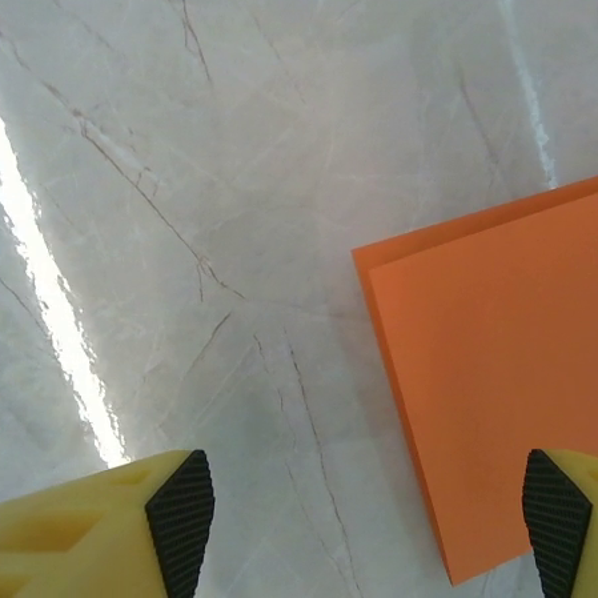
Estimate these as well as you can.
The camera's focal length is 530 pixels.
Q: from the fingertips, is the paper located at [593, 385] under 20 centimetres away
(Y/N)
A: Y
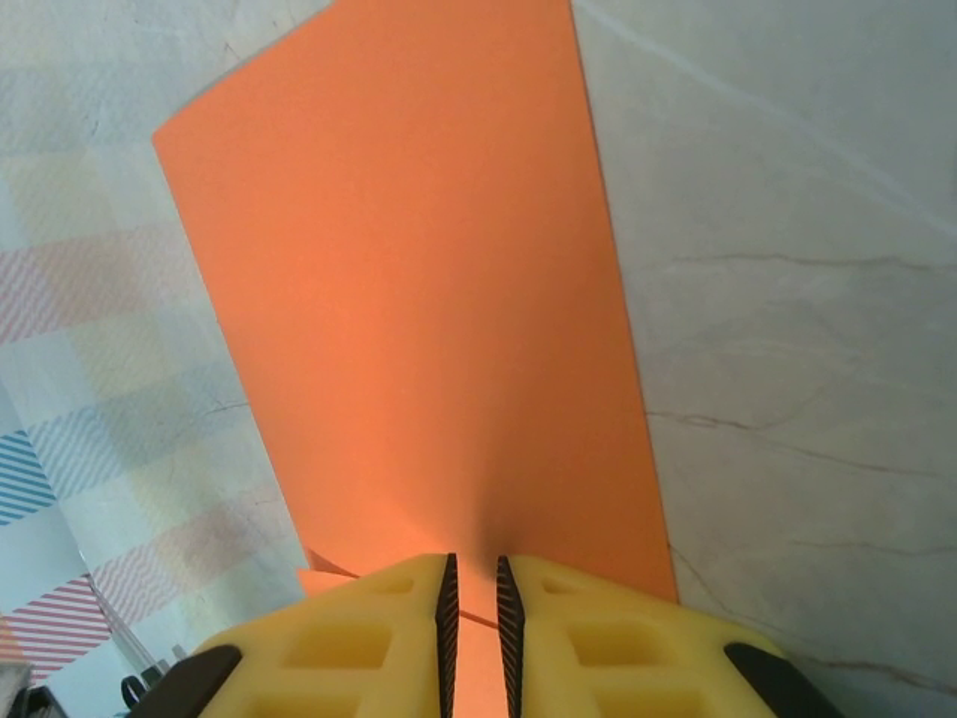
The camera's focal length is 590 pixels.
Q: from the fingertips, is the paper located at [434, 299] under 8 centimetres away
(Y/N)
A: Y
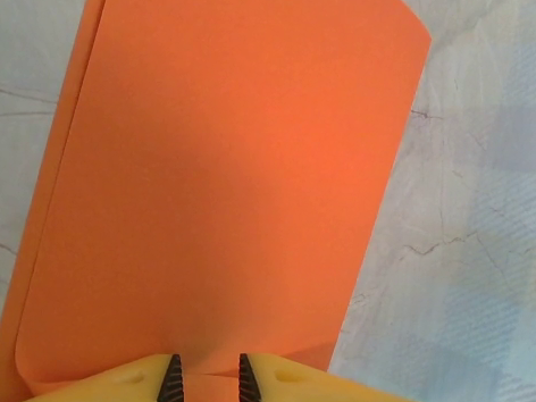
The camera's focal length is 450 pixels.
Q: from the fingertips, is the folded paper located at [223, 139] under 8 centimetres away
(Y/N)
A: Y
